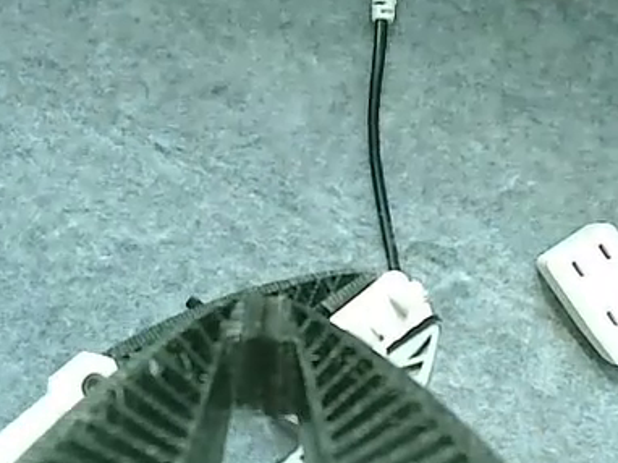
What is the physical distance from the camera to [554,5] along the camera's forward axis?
300 millimetres

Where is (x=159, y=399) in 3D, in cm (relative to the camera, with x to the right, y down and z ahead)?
(-1.9, 2.1, 9.5)

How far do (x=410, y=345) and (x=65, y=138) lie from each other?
0.695 feet

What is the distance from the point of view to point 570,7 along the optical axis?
0.983 feet

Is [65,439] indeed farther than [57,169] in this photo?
No

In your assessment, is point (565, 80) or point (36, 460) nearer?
point (36, 460)

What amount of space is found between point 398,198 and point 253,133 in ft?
0.223

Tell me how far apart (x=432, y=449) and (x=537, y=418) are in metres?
0.220

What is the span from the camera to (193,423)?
93mm

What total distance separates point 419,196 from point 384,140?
0.092 ft

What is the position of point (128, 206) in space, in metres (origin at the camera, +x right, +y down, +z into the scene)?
(-0.077, -0.011, 0.313)

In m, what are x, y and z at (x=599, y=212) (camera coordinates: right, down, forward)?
(0.117, -0.008, 0.294)

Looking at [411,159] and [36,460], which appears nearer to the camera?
[36,460]

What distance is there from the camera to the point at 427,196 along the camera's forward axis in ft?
0.987

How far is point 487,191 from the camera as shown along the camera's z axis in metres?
0.298

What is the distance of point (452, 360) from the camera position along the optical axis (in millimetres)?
296

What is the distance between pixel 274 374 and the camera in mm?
113

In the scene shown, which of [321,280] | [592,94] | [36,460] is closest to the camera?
[36,460]

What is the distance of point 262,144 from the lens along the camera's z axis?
1.014ft

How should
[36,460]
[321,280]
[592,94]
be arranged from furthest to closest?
[592,94], [321,280], [36,460]

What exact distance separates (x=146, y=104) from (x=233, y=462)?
0.505 ft

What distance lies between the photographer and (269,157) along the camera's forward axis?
1.012 ft
